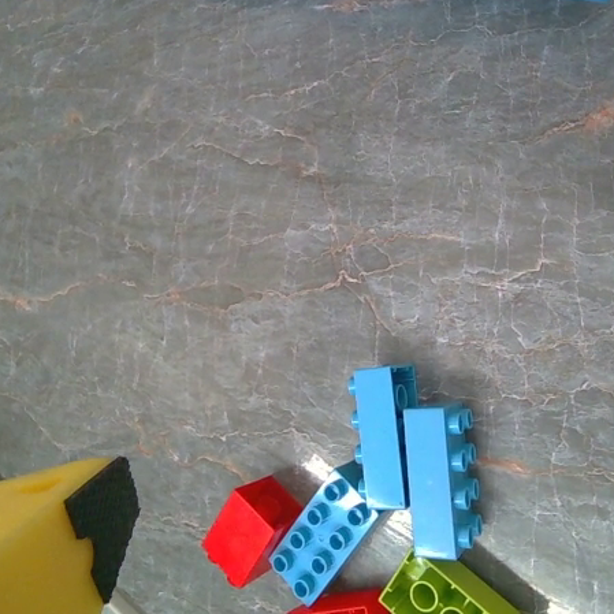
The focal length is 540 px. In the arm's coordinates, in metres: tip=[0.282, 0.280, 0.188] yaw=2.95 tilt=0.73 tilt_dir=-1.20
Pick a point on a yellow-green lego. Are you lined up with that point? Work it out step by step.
Yellow-green lego: at (447, 594)
Going straight down, the gripper lands at: (540, 407)
Gap right in the image ≈ -0.042 m
Gap up in the image ≈ -0.083 m
Image right, in the arm's axes = (cos(yaw), sin(yaw)) = (cos(2.95), sin(2.95)) = (-0.982, 0.190)
Image up, in the arm's axes = (-sin(yaw), cos(yaw)) = (-0.190, -0.982)
Move = gap right * image right + gap up * image up = -0.042 * (-0.982, 0.190) + (-0.083) * (-0.190, -0.982) = (0.057, 0.074) m
Goal = tip + move = (0.282, 0.280) + (0.057, 0.074) = (0.339, 0.354) m
Length of the move = sqrt(0.057^2 + 0.074^2) = 0.093 m
Lined up (within 0.02 m)? 0.093 >= 0.02, so no
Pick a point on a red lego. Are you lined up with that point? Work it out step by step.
Red lego: at (256, 532)
Going straight down, the gripper lands at: (540, 407)
Gap right in the image ≈ -0.135 m
Gap up in the image ≈ -0.064 m
Image right, in the arm's axes = (cos(yaw), sin(yaw)) = (cos(2.95), sin(2.95)) = (-0.982, 0.190)
Image up, in the arm's axes = (-sin(yaw), cos(yaw)) = (-0.190, -0.982)
Move = gap right * image right + gap up * image up = -0.135 * (-0.982, 0.190) + (-0.064) * (-0.190, -0.982) = (0.145, 0.037) m
Goal = tip + move = (0.282, 0.280) + (0.145, 0.037) = (0.427, 0.317) m
Length of the move = sqrt(0.145^2 + 0.037^2) = 0.150 m
Lined up (within 0.02 m)? 0.150 >= 0.02, so no
